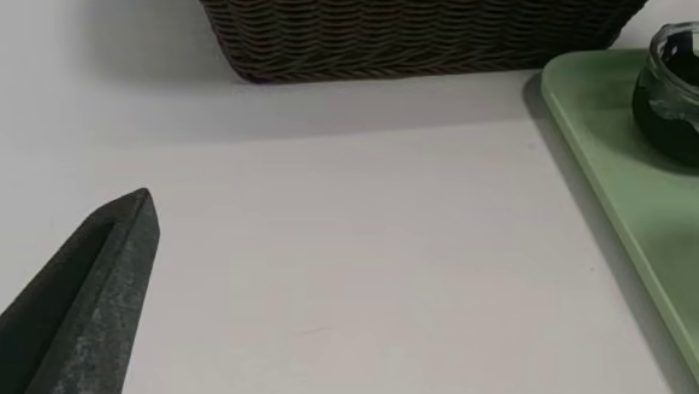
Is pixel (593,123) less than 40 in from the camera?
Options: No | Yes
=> Yes
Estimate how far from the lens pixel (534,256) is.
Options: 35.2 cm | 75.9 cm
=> 35.2 cm
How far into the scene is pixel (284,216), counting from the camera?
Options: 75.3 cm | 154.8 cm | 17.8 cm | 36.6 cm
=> 36.6 cm
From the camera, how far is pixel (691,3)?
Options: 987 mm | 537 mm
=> 537 mm
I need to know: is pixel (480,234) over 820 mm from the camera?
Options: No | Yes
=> No
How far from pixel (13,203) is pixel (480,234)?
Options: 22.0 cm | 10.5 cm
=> 22.0 cm
